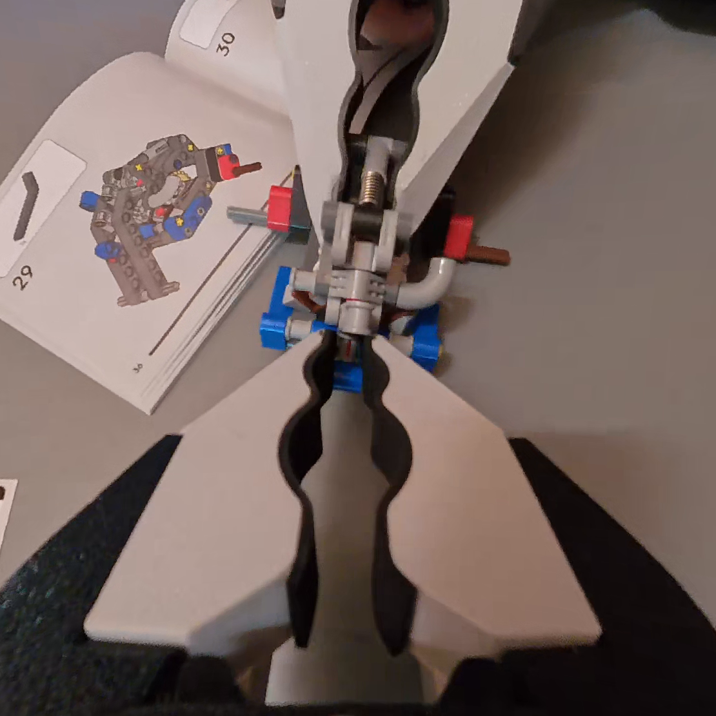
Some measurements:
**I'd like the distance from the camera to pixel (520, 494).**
That's 8.4 cm.

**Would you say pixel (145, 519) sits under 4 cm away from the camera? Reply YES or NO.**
NO.

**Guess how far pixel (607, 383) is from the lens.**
Its depth is about 17.8 cm.

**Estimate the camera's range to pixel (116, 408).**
Close to 17.8 cm.

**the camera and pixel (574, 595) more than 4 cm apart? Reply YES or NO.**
YES.

